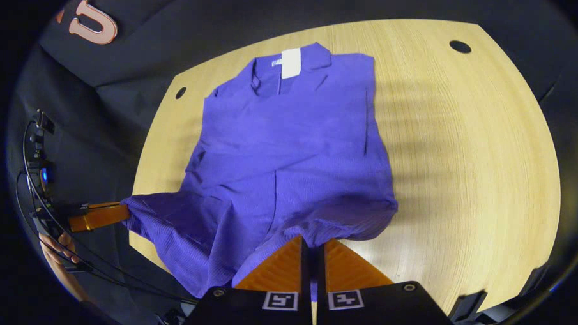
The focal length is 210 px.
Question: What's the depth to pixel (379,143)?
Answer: 27.8 cm.

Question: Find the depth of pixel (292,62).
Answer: 42.5 cm.

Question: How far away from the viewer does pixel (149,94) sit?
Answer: 74.5 cm.

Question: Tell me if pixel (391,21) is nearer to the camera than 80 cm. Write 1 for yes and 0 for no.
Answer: 1

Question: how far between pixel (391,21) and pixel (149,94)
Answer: 100.6 cm.

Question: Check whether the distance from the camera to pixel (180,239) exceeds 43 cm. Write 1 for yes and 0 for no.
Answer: 0

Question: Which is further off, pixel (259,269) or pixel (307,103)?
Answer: Pixel (307,103).

